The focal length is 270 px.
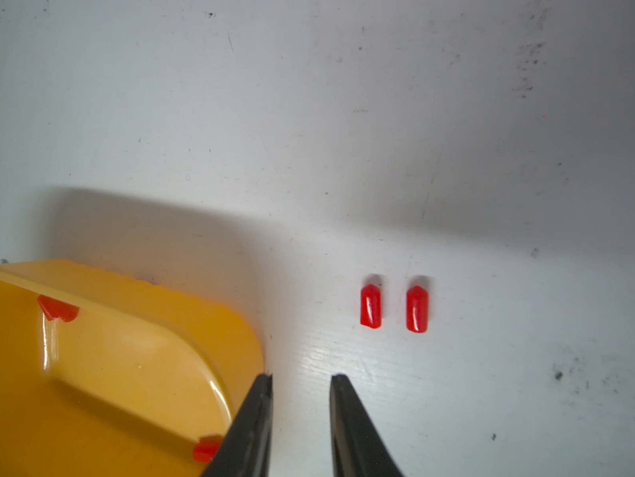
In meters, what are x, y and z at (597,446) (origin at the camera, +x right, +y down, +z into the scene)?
(0.147, 0.103, 0.156)

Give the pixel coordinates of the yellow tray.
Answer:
(160, 297)

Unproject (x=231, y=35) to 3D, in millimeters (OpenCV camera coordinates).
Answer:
(-56, -122, 168)

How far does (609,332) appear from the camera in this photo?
0.149 meters

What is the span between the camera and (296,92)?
0.540ft

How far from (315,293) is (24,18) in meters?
0.316

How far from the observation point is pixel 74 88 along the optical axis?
0.643 ft

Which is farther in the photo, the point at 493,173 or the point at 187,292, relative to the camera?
the point at 187,292

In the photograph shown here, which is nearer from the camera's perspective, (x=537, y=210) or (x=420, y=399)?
(x=537, y=210)

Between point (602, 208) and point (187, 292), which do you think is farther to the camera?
point (187, 292)

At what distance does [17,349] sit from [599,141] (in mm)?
425

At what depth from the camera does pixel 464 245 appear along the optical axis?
0.513 ft

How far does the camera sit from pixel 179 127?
7.15 inches

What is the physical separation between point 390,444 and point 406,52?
220mm

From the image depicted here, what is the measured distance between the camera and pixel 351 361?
0.579ft

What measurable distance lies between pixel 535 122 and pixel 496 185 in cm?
3.3

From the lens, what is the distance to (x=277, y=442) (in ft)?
0.637

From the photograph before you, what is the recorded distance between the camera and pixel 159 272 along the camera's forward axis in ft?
0.650
